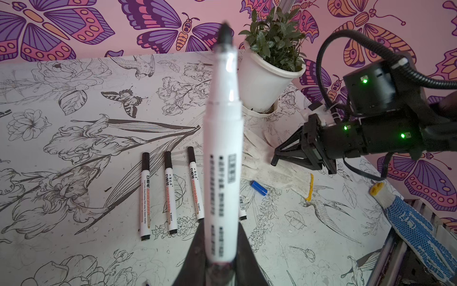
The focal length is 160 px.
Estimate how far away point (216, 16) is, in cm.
51.7
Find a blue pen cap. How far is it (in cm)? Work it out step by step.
Position in the image: (254, 184)
Endpoints: (251, 182), (266, 193)
Span in the image = √((266 − 251)² + (193 − 182)²) = 19 px
Actual span ≈ 3.8 cm
Distance from the camera = focal length × actual span ÷ span in the image = 160 × 3.8 ÷ 19 = 32.0 cm
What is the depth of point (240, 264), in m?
0.066
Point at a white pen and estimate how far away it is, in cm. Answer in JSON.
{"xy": [169, 168], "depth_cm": 30.0}
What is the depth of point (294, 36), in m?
0.326
